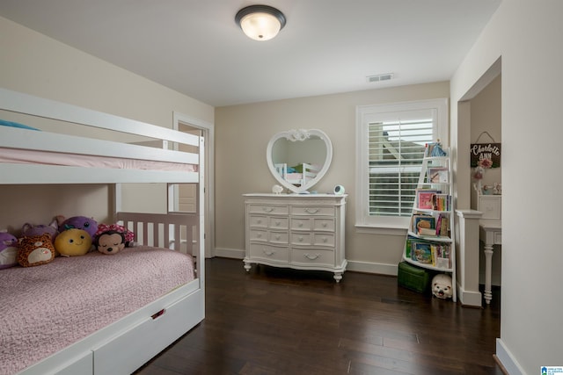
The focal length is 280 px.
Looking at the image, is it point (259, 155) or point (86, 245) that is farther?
point (259, 155)

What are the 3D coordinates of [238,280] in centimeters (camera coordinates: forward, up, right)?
(327, -110, -51)

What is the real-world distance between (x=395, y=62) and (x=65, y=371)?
10.9 ft

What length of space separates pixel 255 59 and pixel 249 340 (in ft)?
7.97

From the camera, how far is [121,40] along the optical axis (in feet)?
7.53

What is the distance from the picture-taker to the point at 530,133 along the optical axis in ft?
4.76

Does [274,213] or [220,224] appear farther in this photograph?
[220,224]

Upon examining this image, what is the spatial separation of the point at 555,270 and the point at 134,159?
230cm

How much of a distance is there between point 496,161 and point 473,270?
50.3 inches

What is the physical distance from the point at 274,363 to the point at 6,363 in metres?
1.32

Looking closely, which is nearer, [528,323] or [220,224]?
[528,323]

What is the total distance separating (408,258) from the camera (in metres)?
3.06

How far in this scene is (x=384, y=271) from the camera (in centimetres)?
346

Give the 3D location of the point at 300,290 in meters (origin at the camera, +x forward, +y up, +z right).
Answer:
(2.98, -1.11, 0.20)

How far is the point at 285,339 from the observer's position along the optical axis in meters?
2.04

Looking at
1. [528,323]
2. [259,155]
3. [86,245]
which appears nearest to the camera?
[528,323]

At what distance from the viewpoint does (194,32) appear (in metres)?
2.16

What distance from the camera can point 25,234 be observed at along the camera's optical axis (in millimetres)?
2018

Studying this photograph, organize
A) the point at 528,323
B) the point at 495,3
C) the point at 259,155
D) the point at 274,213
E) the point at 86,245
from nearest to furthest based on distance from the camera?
the point at 528,323 < the point at 495,3 < the point at 86,245 < the point at 274,213 < the point at 259,155

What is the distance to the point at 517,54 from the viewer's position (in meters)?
1.58

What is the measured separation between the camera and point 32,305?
4.12ft

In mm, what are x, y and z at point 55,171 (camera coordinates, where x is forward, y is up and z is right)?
(1303, 75, -1065)

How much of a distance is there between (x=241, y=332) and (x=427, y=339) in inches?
54.8
